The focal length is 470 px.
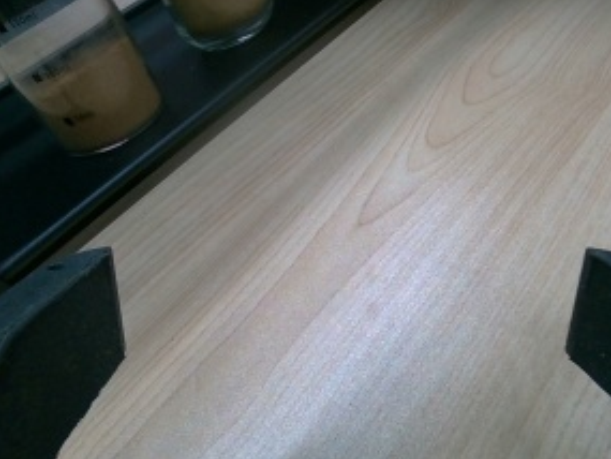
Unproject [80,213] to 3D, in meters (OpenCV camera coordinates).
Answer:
(-0.078, -0.006, 0.160)

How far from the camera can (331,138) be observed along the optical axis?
0.570ft

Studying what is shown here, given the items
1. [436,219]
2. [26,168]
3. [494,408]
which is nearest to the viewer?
[494,408]

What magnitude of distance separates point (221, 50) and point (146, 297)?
0.14m

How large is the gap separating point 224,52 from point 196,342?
0.515 ft

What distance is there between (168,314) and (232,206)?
0.04 m

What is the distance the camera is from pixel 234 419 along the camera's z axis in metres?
0.11

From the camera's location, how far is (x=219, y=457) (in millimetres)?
101

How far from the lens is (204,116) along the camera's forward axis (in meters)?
0.19

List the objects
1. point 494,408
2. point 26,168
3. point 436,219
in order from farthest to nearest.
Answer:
point 26,168, point 436,219, point 494,408

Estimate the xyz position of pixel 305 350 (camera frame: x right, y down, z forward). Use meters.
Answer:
(0.000, 0.030, 0.114)

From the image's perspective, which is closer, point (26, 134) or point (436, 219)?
point (436, 219)

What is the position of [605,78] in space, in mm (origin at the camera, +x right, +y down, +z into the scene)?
(100, -50, 157)

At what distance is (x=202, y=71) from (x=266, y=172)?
81 mm

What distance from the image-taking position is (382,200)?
14.4 centimetres

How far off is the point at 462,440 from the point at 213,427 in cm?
5.4

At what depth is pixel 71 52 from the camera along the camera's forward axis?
0.17 metres

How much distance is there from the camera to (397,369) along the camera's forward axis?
0.344 feet

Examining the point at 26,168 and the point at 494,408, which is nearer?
the point at 494,408

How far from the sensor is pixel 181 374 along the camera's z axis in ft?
0.39

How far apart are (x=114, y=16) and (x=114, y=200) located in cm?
7.0

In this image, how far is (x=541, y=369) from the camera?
0.10 m

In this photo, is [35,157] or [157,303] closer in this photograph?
[157,303]
